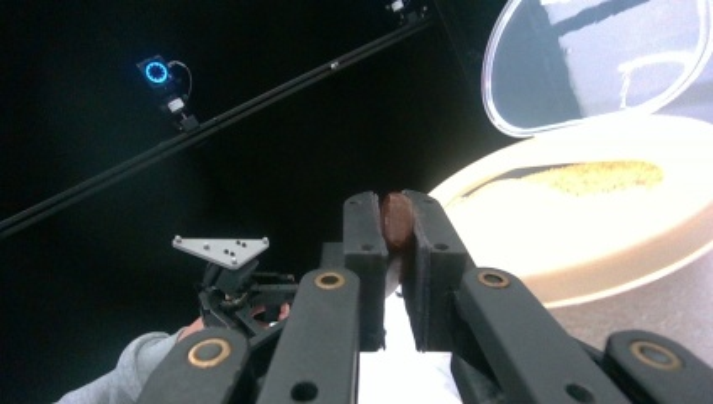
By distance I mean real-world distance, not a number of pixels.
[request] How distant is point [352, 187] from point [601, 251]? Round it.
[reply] about 49 in
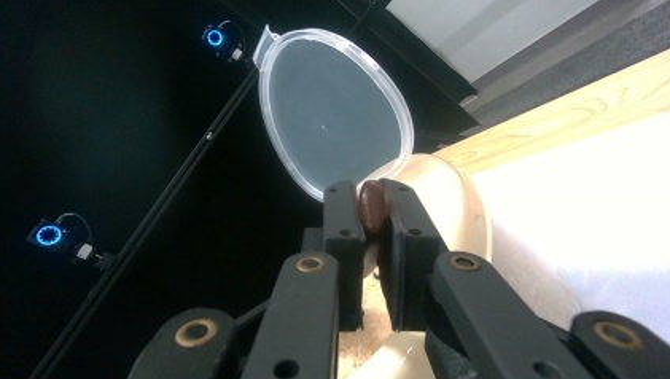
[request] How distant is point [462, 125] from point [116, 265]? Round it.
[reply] about 65 in
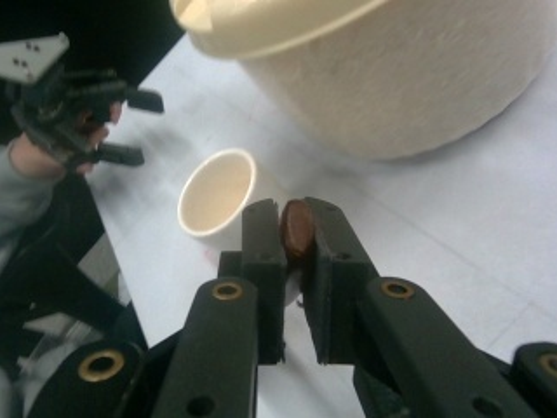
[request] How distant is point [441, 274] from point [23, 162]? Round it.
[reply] about 16 in
